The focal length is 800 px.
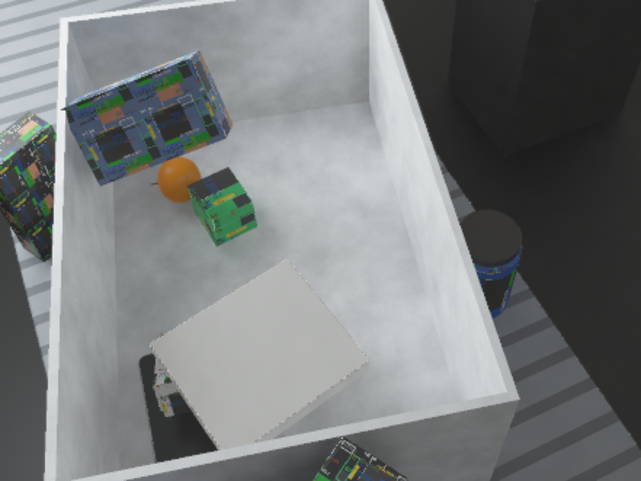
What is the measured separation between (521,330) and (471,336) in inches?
8.05

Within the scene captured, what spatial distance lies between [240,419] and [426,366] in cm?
25.7

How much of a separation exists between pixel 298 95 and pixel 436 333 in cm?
41.9

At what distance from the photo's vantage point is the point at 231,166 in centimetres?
113.9

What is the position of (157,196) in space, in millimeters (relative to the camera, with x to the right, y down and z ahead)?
(-224, -61, 1114)

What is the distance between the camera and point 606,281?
1.834m

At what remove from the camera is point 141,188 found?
44.26 inches

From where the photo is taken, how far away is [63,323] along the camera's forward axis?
0.767 meters

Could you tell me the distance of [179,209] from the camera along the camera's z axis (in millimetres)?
1099

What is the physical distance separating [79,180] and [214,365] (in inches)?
10.90

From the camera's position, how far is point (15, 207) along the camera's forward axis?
0.970m

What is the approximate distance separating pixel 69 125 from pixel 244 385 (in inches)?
14.28

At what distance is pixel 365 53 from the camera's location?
112.1 centimetres

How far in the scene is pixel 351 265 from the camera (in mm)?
1034

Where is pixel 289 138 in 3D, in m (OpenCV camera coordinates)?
(-0.044, -0.149, 1.165)

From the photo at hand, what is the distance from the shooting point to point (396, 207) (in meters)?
1.084

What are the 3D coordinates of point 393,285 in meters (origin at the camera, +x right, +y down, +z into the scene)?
(0.093, 0.057, 1.013)
